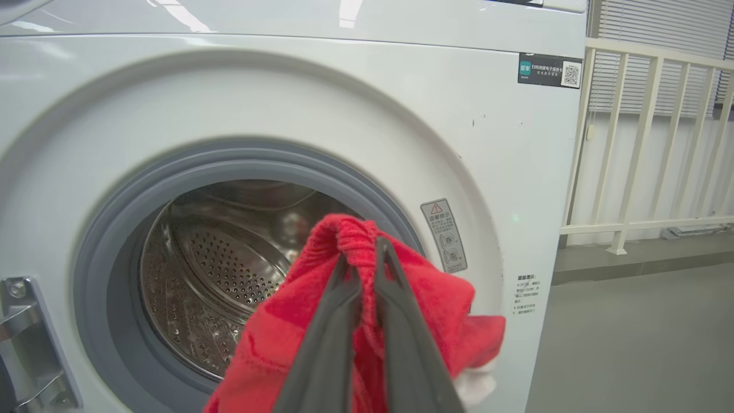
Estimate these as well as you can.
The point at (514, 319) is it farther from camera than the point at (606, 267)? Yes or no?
no
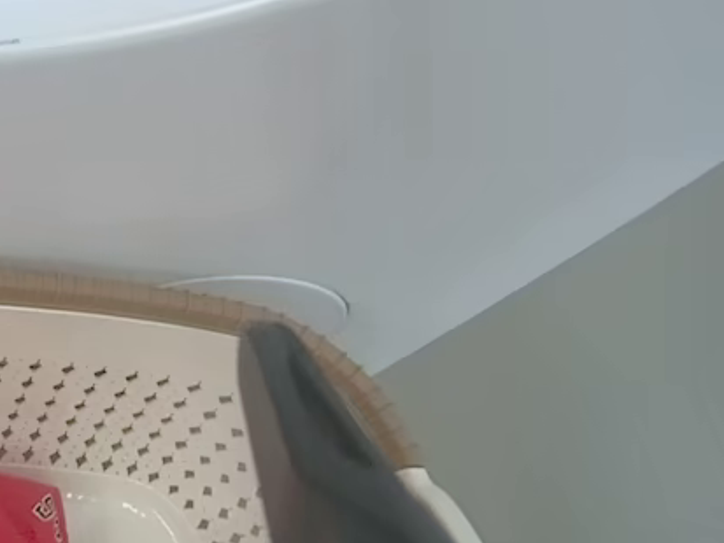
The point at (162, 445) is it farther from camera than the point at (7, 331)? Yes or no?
yes
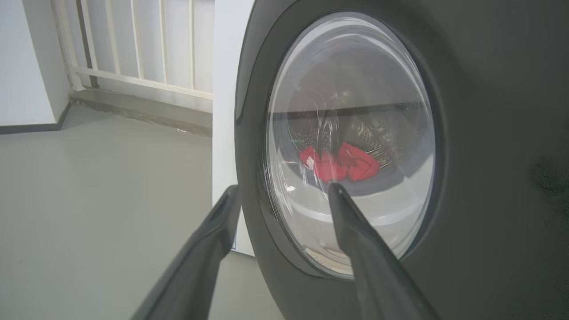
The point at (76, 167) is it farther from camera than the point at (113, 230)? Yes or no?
yes
